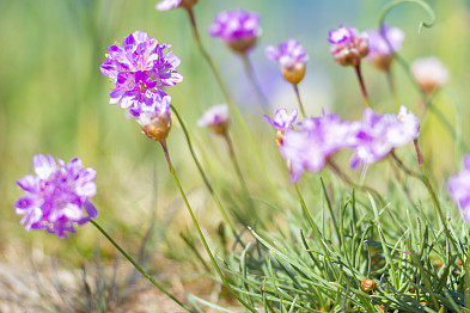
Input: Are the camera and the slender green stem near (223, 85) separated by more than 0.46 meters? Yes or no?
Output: no
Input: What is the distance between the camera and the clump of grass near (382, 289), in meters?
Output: 0.204 meters
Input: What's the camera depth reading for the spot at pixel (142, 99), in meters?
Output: 0.197 meters
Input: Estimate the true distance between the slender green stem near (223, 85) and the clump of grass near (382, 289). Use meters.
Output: 0.083 meters
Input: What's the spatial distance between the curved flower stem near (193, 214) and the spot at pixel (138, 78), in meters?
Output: 0.042 meters
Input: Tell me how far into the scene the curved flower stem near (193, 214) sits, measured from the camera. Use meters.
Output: 0.198 meters
